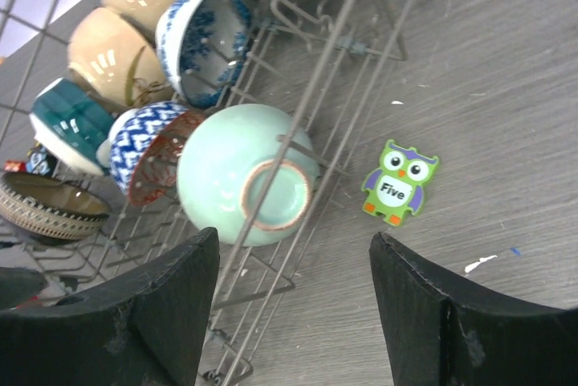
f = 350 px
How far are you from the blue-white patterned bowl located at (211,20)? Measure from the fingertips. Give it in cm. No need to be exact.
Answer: Close to 29 centimeters.
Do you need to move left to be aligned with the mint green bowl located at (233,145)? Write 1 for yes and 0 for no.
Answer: 1
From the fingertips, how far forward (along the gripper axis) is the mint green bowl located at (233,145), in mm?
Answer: Something like 102 millimeters.
